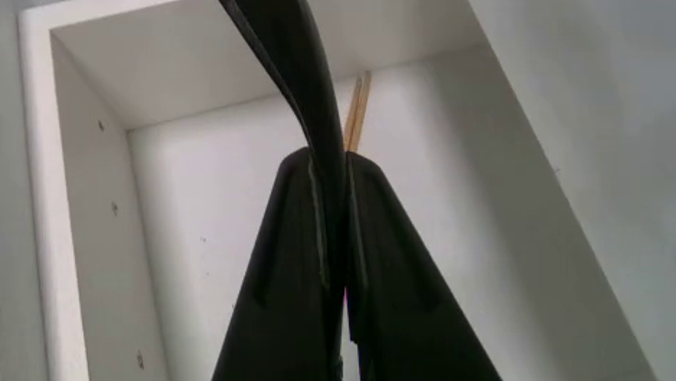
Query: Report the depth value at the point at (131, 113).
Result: About 0.362 m.
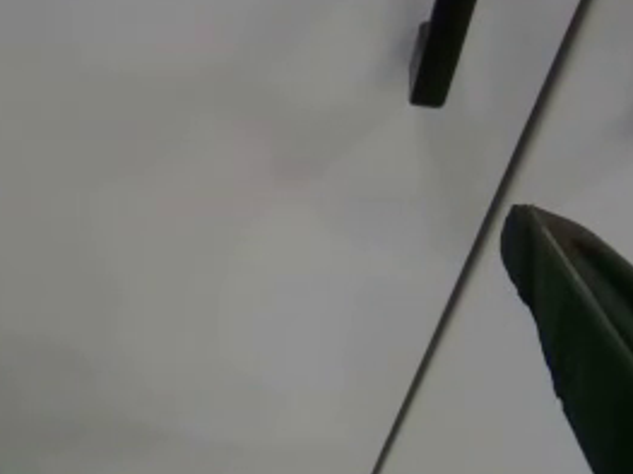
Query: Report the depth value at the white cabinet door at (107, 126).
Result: About 0.345 m.
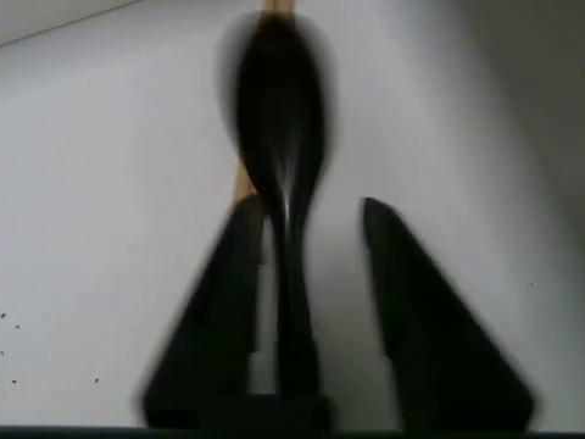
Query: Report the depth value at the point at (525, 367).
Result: About 0.155 m.
